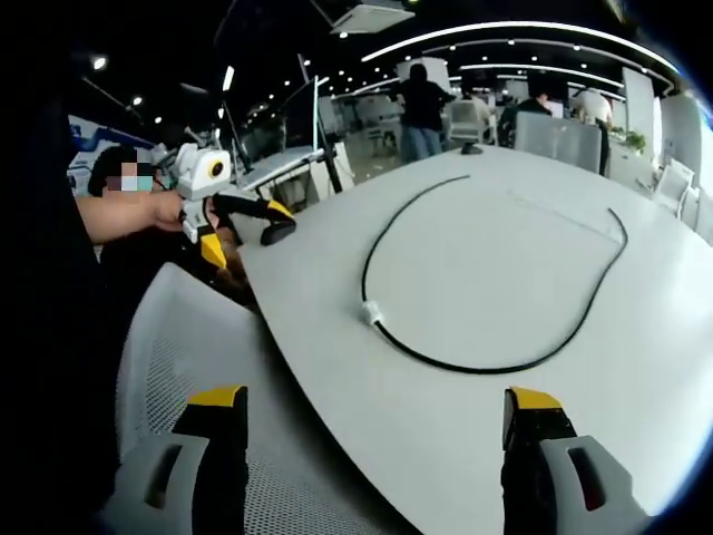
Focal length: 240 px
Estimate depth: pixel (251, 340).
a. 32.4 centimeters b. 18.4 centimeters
a
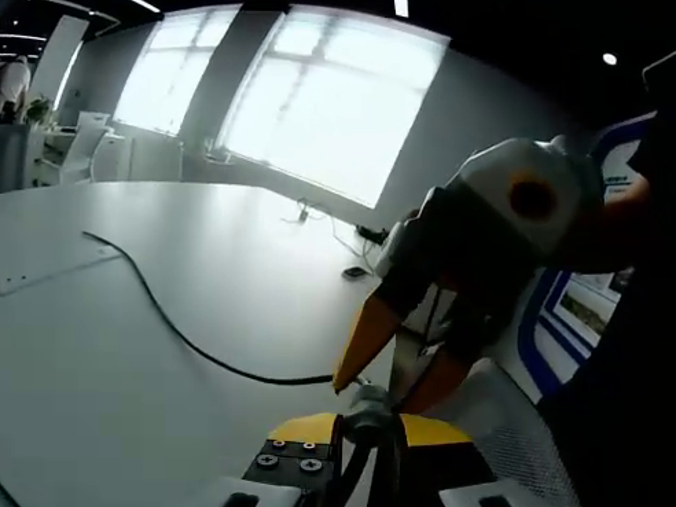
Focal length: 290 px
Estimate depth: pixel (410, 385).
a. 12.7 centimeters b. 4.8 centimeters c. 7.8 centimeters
a
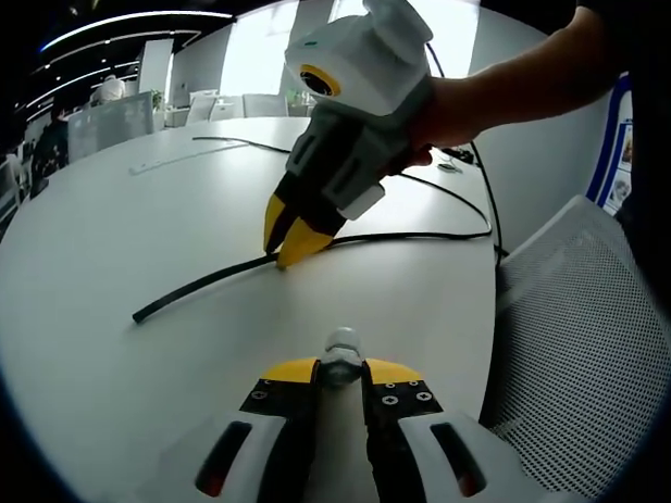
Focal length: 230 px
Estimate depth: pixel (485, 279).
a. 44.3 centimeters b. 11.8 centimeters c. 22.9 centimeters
c
